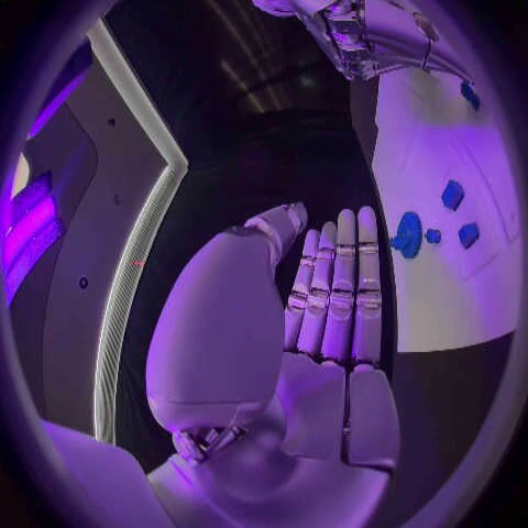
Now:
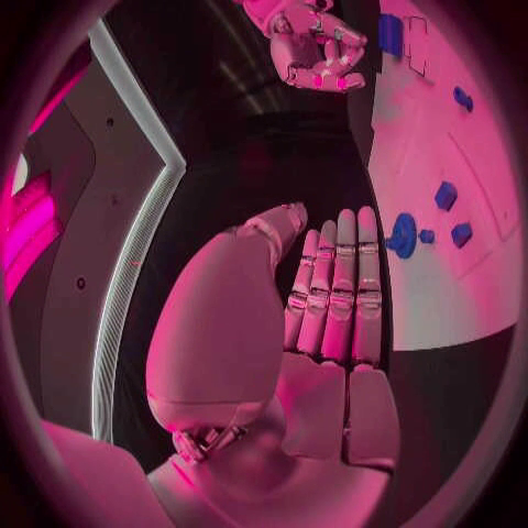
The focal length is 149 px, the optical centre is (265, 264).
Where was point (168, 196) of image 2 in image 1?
[170, 196]
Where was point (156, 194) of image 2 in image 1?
[158, 194]
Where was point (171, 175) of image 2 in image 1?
[173, 175]
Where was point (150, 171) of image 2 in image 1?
[152, 170]
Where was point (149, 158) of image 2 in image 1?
[150, 158]
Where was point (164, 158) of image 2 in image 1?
[166, 158]
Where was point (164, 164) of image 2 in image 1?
[166, 164]
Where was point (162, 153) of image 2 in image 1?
[164, 153]
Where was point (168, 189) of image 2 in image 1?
[171, 189]
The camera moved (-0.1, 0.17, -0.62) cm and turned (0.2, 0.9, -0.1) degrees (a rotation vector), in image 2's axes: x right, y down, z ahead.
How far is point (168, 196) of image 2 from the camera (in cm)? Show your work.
Same point in image 1: (170, 196)
Lens distortion: too large to triangulate
Depth by eye ≈ 145.9 cm
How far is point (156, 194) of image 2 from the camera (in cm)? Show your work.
Same point in image 1: (158, 194)
Lens distortion: too large to triangulate
Depth by eye ≈ 134.2 cm
